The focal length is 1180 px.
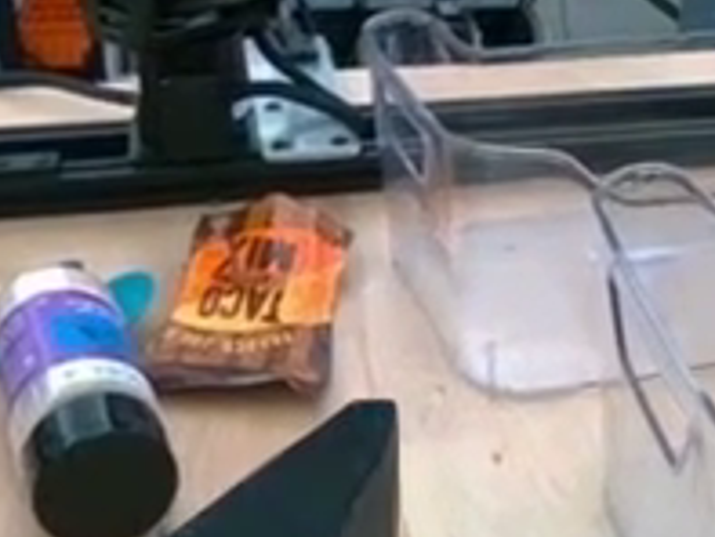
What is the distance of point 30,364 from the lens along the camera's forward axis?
0.40 meters

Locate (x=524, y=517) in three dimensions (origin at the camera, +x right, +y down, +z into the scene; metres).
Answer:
(0.056, 0.082, 0.384)

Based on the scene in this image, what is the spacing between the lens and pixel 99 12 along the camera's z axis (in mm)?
569

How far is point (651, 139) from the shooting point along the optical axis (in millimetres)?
614

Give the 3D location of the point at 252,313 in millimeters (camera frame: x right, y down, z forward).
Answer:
(-40, 18, 468)

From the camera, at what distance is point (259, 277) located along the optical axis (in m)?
0.49

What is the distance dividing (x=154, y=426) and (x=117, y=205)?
23.4 cm

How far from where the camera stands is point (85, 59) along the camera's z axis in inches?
96.09

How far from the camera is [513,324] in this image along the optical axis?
47.9cm

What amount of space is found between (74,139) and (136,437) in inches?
11.44

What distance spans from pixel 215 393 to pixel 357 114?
8.45 inches

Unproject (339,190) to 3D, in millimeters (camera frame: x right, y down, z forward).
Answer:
(-8, -40, 599)

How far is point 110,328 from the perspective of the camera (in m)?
0.42

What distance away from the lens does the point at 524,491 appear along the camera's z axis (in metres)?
0.40

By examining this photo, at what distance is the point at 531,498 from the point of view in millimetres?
393

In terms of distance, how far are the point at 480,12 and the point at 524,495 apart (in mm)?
1881

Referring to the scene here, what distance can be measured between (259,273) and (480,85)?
26.5cm
